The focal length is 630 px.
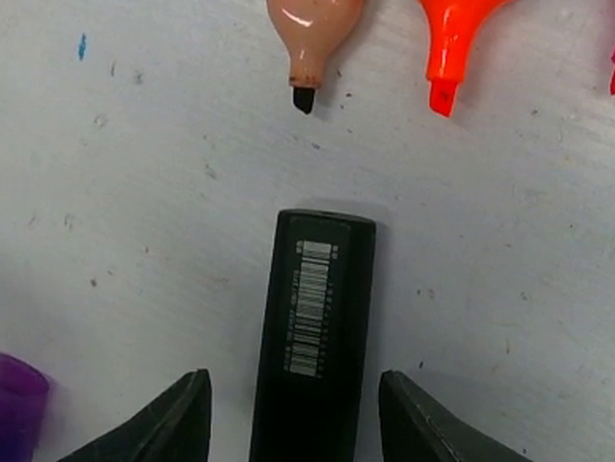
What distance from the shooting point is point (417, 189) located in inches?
5.80

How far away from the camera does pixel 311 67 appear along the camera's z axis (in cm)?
14.1

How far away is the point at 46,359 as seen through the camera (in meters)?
0.187

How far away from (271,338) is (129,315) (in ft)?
0.162

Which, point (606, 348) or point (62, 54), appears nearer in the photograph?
point (606, 348)

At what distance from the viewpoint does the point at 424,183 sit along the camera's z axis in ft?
0.481

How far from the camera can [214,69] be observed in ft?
0.515

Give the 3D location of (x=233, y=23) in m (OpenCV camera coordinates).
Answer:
(-0.018, -0.050, 0.154)

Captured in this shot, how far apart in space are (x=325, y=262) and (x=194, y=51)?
62 mm

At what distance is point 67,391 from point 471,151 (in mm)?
136

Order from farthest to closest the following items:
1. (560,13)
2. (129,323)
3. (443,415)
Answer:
1. (129,323)
2. (560,13)
3. (443,415)

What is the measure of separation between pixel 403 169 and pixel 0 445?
14.3cm

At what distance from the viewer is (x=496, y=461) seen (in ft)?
0.289

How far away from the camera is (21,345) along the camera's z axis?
18.9 cm

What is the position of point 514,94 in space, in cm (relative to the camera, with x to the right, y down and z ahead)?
(4.5, -2.9, 13.8)

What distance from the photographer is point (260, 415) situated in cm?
15.3

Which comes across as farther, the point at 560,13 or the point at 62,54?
the point at 62,54

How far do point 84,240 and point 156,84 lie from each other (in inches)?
1.92

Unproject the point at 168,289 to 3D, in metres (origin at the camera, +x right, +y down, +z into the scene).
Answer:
(-0.038, 0.016, 0.171)

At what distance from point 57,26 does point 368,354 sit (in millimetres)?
118

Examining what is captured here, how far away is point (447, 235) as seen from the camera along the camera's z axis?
0.147m

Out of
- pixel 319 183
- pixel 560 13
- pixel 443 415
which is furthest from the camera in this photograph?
pixel 319 183

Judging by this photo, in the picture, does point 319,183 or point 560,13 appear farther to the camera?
point 319,183
